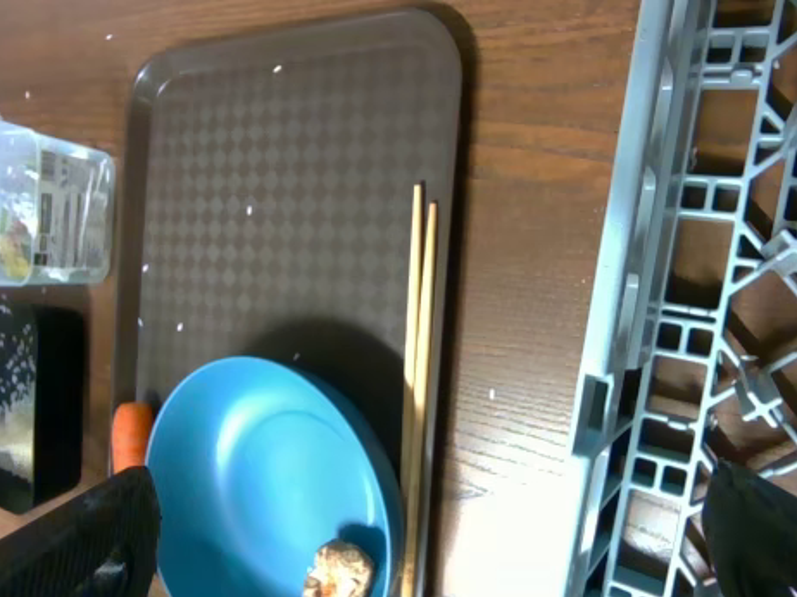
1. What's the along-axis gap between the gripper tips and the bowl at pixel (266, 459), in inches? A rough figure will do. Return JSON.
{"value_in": 10}
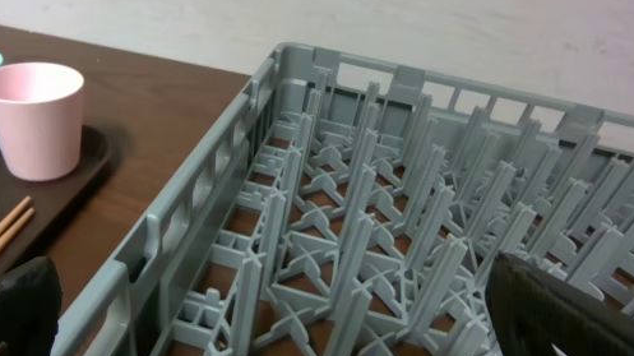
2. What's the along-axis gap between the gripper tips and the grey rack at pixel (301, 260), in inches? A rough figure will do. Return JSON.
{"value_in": 6}
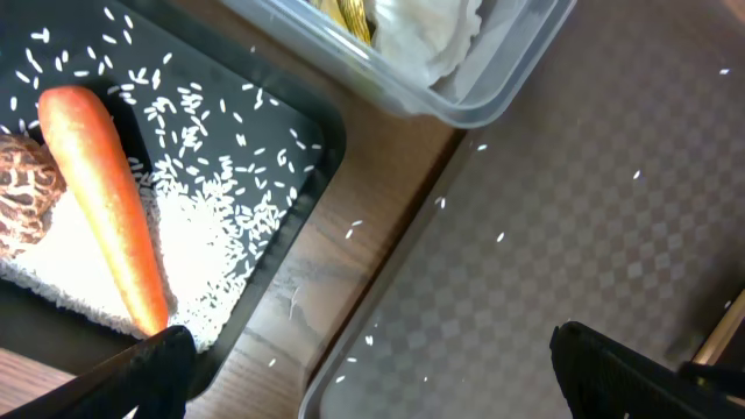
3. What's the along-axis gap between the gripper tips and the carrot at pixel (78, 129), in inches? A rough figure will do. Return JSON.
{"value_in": 4}
